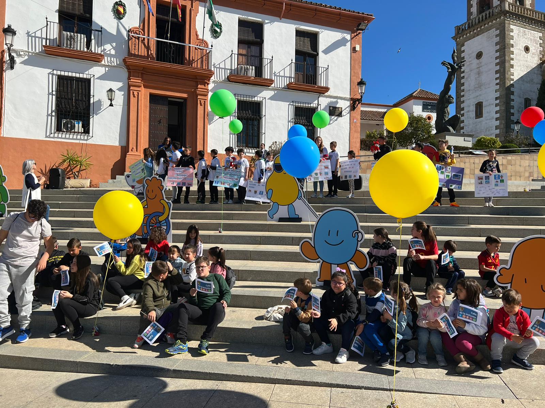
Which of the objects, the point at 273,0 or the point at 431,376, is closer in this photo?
the point at 431,376

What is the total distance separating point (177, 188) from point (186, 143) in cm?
649

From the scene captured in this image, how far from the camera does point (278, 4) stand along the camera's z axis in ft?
58.7

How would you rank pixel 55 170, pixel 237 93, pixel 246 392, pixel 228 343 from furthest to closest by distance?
pixel 237 93 > pixel 55 170 > pixel 228 343 > pixel 246 392

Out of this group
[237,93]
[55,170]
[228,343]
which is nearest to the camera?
[228,343]

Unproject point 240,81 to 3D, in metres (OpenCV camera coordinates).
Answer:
(-1.37, -5.30, 17.19)

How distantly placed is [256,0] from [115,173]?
965 centimetres

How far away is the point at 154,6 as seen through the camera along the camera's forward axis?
16141mm

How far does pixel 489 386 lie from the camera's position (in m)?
3.68

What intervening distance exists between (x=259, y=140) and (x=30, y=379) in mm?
14592

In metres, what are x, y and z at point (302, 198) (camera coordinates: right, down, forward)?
(0.62, -0.12, 8.26)

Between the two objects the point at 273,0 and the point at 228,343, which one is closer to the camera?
the point at 228,343

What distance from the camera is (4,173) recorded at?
13.8 meters

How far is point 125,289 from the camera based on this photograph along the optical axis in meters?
5.71

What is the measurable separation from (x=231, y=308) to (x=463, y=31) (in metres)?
39.3

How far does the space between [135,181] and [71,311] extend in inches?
214

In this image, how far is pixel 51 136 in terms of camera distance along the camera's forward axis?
1460 cm

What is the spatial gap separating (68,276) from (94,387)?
1807 mm

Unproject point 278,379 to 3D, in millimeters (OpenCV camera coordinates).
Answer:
(54, 1694, 3855)

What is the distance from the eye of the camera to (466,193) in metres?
10.8

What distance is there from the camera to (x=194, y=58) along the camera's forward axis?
16.6 metres

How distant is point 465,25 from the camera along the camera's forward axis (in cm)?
3584

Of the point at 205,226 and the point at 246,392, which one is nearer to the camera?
the point at 246,392
